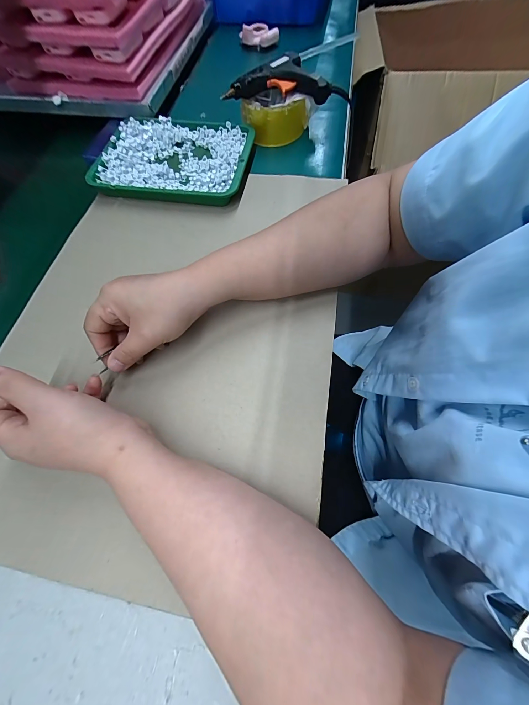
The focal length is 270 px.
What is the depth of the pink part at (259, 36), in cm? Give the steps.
Endpoints: (239, 36), (279, 36)
Physical span ≈ 8.3 cm
Span in pixels = 279 − 239 = 40 px
Depth = focal length × physical span / span in pixels = 270 × 8.3 / 40 = 56.0 cm
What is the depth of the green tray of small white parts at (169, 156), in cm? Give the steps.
Endpoints: (97, 157), (246, 171)
Physical span ≈ 22.1 cm
Span in pixels = √((246 − 97)² + (171 − 157)²) = 150 px
Depth = focal length × physical span / span in pixels = 270 × 22.1 / 150 = 39.8 cm
